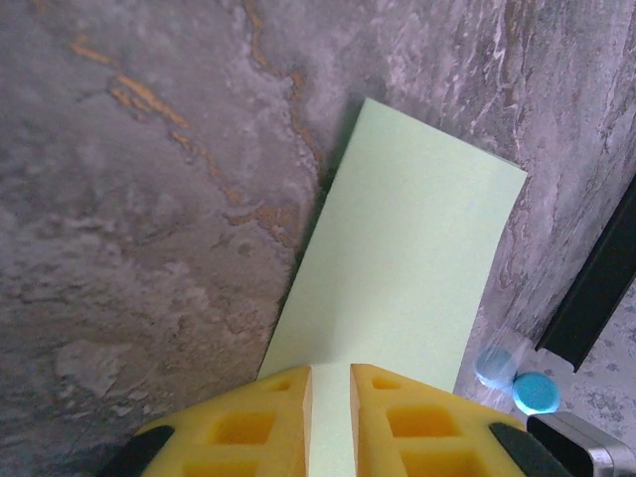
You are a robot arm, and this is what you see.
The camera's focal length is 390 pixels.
Operator: Of the spot at 435,48 and the spot at 527,197, which lies nearer to the camera?
Robot: the spot at 435,48
Operator: Which is nearer to the camera, would you say: the spot at 385,331 or the spot at 525,188?
Robot: the spot at 385,331
Operator: quick check: the spot at 535,135 or the spot at 304,387 closer to cam?
Robot: the spot at 304,387
Operator: How far off is the spot at 435,48 from the spot at 421,268?
Robot: 1.9 inches
